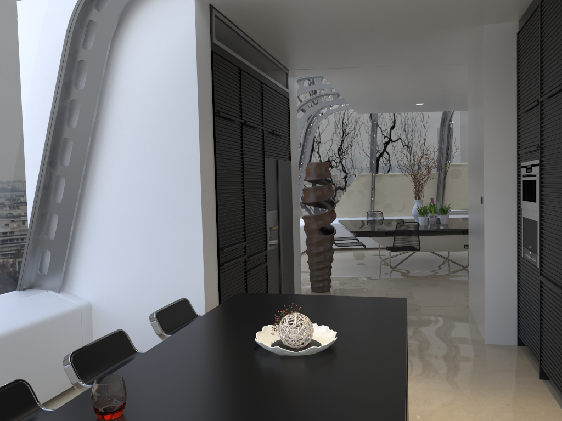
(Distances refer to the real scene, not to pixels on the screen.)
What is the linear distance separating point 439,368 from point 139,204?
2.71 meters

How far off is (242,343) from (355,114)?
9273mm

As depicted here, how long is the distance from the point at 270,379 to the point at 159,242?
2.21 m

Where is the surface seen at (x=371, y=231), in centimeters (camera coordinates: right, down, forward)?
(145, 34, 775)

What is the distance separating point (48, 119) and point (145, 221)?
3.42ft

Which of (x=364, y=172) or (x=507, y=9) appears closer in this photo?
(x=507, y=9)

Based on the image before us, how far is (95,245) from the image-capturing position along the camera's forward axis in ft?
12.5

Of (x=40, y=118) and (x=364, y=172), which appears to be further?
(x=364, y=172)

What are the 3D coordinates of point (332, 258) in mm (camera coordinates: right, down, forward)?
(723, 677, 6859)

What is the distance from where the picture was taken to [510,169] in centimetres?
436

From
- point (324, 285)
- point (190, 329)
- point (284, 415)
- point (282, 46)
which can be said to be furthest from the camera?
point (324, 285)

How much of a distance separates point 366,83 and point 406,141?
15.1 feet

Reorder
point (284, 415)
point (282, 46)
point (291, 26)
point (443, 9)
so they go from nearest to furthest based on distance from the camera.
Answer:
point (284, 415)
point (443, 9)
point (291, 26)
point (282, 46)

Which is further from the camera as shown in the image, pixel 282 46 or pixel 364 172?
pixel 364 172

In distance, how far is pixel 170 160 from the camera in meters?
3.58

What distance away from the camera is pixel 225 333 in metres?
2.16

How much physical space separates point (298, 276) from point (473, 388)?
3.00m

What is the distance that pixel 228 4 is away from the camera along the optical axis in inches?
146

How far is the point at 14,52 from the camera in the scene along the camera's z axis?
319 cm

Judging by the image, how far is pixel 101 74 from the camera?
359 cm

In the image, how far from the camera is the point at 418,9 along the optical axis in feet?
12.8

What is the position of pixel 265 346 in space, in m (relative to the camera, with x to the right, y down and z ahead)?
(-0.06, 0.52, 1.86)

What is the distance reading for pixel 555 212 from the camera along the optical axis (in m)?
3.23
